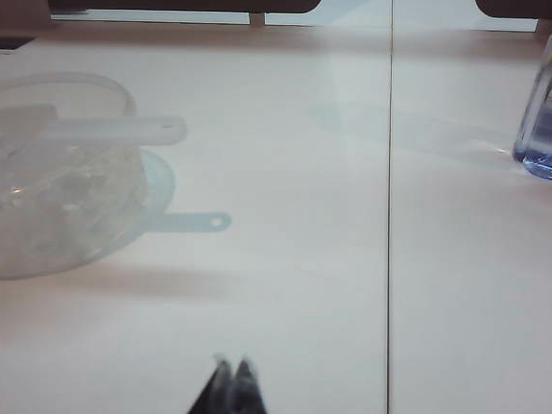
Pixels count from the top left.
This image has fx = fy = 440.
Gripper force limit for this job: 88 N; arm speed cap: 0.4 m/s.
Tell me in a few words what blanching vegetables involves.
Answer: Briefly boiling, then cooling in ice water
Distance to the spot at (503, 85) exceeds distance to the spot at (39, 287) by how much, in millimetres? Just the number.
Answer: 213
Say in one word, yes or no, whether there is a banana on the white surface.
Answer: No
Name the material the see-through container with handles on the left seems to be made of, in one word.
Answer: Plastic
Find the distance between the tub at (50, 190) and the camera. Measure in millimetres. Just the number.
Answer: 256
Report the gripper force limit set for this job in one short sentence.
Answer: The gripper force limit is 88 N.
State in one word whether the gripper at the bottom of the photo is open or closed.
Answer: Closed
